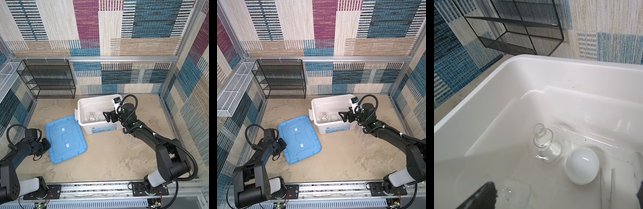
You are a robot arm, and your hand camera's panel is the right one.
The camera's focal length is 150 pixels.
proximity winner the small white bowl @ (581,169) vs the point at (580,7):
small white bowl @ (581,169)
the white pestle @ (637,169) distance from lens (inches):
9
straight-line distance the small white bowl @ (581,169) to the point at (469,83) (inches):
22
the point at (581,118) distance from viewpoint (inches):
12
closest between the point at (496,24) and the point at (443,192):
point at (443,192)
